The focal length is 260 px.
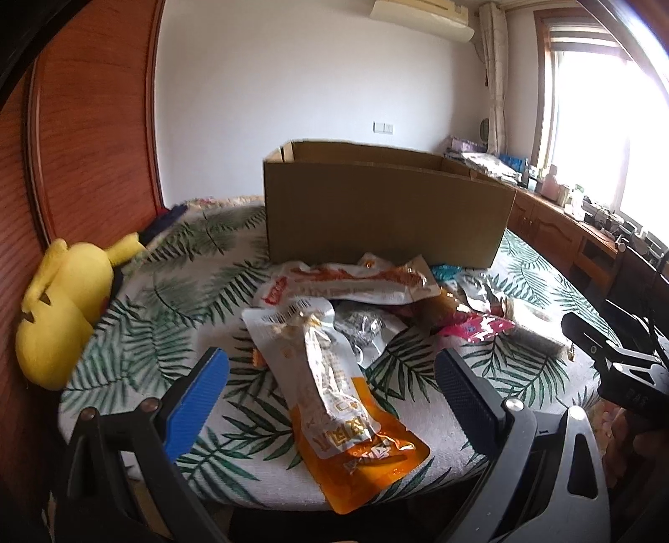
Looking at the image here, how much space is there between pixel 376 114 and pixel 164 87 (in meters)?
1.769

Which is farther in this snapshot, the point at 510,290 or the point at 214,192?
the point at 214,192

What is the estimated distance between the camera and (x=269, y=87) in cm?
151.1

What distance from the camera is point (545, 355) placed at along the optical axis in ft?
0.617

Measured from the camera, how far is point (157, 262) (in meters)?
0.289

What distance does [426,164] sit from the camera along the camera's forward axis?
442mm

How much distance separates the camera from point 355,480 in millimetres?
110

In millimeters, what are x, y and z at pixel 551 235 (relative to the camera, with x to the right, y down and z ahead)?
(1175, -226, 994)

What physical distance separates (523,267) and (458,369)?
1.208ft

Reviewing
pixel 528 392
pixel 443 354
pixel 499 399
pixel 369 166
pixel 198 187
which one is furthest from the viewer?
pixel 198 187

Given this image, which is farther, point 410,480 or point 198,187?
point 198,187

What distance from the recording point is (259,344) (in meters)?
0.172

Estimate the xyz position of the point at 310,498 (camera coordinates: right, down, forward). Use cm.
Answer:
(-1.2, 12.3, 10.3)

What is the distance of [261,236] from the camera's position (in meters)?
0.357

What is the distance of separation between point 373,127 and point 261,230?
6.213 ft

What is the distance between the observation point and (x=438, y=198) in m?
0.254

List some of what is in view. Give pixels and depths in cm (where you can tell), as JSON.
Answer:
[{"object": "wide white-and-red packet", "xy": [351, 284], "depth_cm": 23.0}, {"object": "long white-and-orange pouch", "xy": [335, 384], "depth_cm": 15.3}, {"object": "yellow plush toy", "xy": [63, 305]}, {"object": "wooden wardrobe", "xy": [84, 125]}, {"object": "open cardboard box", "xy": [385, 209], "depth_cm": 26.1}]

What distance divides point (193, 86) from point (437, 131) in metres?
2.072
